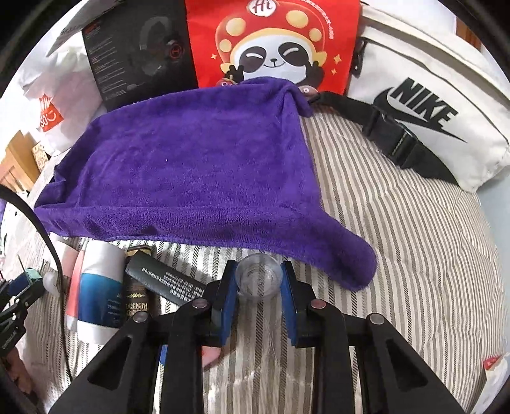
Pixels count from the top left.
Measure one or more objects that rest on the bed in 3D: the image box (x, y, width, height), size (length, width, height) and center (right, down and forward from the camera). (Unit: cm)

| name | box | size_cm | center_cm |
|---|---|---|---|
| purple towel | [35, 78, 341, 212] | [42.7, 23.2, 3.8] | [-12.7, -6.5, 18.5] |

